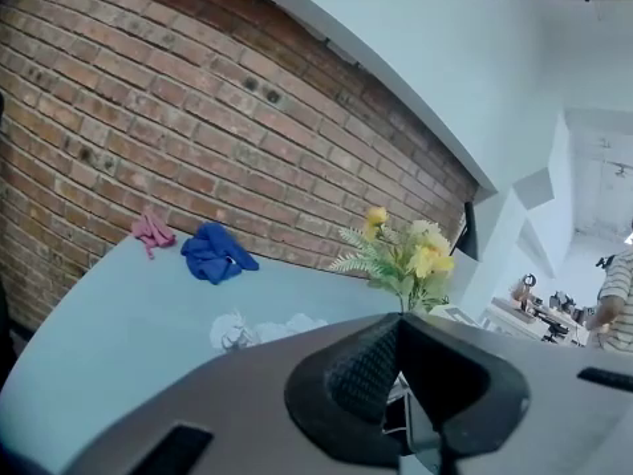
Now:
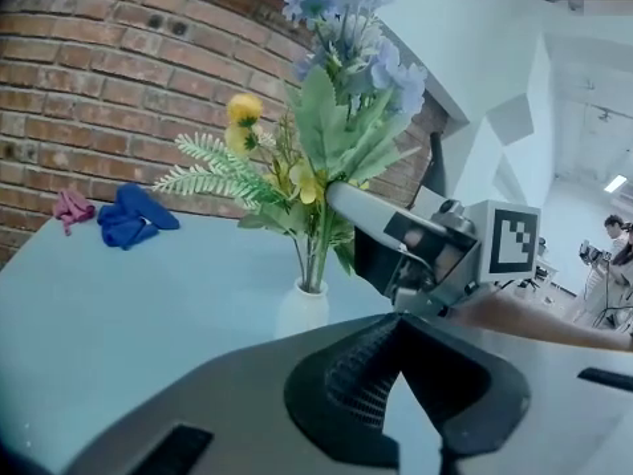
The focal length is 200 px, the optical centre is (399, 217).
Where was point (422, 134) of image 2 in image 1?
[457, 202]
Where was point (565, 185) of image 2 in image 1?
[586, 238]
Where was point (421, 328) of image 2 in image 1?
on the gripper
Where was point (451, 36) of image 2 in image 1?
[486, 121]
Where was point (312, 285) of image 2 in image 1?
hidden
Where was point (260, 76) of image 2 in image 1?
[338, 151]
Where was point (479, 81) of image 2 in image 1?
[507, 156]
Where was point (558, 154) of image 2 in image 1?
[577, 209]
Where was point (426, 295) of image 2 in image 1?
hidden
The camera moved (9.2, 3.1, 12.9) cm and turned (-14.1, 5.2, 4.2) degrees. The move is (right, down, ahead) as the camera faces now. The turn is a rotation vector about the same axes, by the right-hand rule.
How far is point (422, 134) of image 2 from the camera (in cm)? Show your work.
Same point in image 1: (457, 202)
Lens distortion: small
With the camera's turn undone = (457, 202) rotated by (14.1, -5.2, -4.2) degrees = (437, 148)
Shift in x = 437 - 422 = 15 px
Pixels from centre = 437 - 399 = 38 px
Depth = (focal length * move right - pixels from centre * move ahead) / shift = (200 * 9.2 - 38 * 12.9) / 15 = (1840 - 490.2) / 15 = 1349.8 / 15 = 90.0 cm
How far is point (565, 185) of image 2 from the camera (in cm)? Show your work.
Same point in image 1: (586, 238)
Lens distortion: too large to triangulate
Estimated depth: about 394.2 cm
